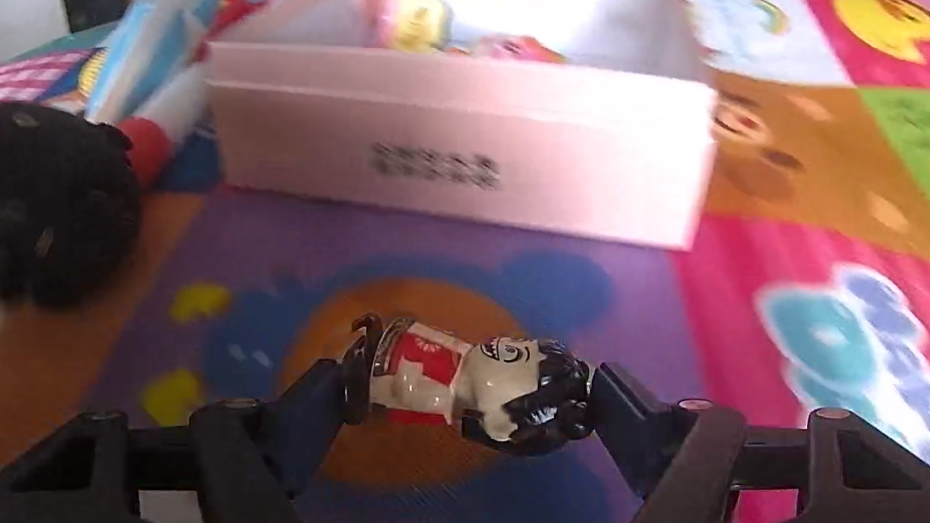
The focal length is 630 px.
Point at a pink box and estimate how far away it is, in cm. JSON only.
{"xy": [599, 145], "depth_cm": 22.0}
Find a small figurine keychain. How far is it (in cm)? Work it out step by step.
Position in the image: (515, 395)
Edge pixels: (347, 367), (587, 405)
Size in the image = sqrt((587 - 347)^2 + (405 - 367)^2) = 243 px
True size ≈ 4.9 cm
Depth = focal length * true size / size in the image = 630 * 4.9 / 243 = 12.7 cm
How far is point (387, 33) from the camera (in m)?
0.364
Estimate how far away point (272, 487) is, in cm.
6.9
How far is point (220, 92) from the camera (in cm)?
24.8
